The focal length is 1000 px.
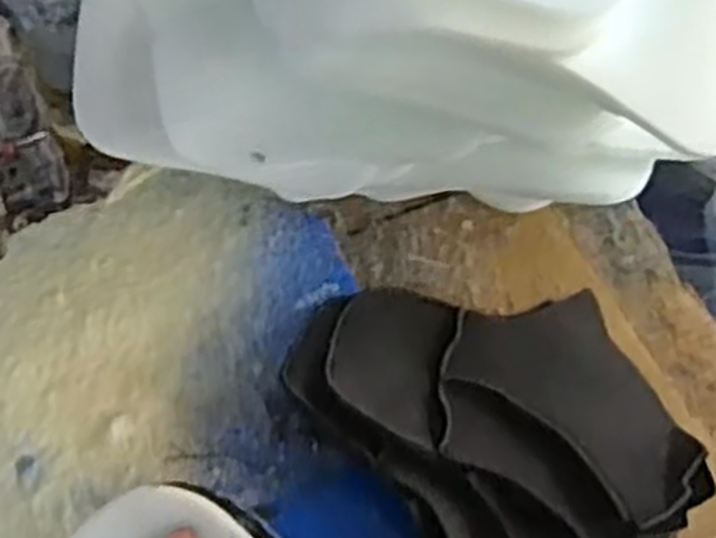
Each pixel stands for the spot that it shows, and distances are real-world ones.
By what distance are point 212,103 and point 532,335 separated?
0.225 metres

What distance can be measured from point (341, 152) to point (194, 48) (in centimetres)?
10.3

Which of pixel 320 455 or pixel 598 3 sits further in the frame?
pixel 320 455

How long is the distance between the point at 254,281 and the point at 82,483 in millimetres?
144

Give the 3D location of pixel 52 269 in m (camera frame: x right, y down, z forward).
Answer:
(-0.181, 0.000, 0.588)

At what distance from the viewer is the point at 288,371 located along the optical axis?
521 millimetres

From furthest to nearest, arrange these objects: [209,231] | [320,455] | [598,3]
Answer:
1. [209,231]
2. [320,455]
3. [598,3]

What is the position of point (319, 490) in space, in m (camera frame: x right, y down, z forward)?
(-0.020, 0.114, 0.532)

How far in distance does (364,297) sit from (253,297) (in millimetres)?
67

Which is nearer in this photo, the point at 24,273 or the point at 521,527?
the point at 521,527

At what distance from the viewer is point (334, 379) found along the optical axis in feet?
1.714

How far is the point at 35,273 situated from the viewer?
1.919 feet

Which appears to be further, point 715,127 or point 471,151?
point 471,151

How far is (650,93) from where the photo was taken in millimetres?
491

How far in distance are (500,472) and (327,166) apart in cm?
19.3

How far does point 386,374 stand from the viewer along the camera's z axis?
1.755 ft

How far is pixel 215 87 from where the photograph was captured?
563mm

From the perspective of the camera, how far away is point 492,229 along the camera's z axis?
60.9cm

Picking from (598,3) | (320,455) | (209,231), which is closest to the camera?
(598,3)

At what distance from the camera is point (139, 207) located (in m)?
0.610

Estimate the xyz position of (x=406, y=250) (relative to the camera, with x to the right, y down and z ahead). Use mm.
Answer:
(29, -11, 599)

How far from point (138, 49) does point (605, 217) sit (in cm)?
30.3

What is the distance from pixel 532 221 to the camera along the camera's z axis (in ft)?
2.003
